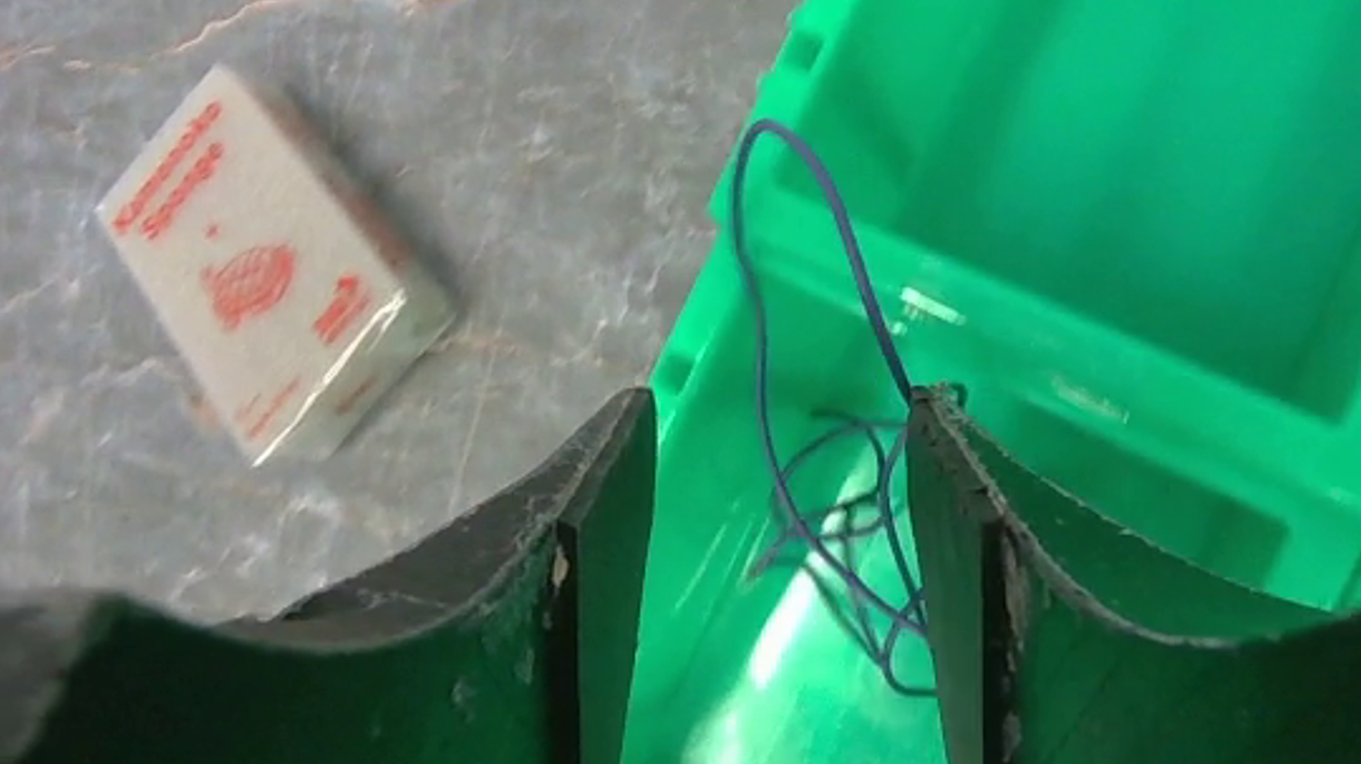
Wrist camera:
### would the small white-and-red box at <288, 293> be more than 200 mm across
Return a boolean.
False

